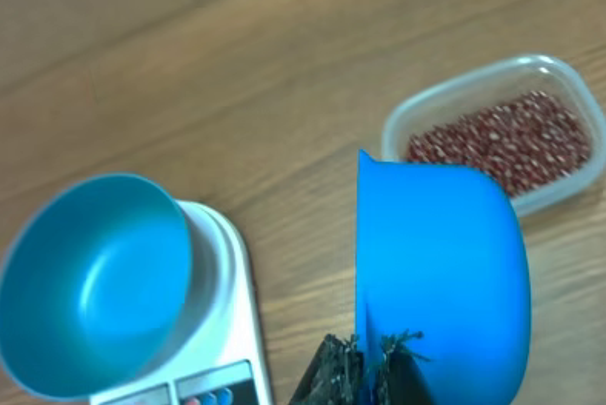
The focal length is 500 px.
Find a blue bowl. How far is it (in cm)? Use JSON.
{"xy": [93, 287], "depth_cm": 43.4}
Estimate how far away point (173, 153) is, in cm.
52.5
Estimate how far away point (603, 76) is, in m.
0.45
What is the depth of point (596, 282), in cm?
38.5
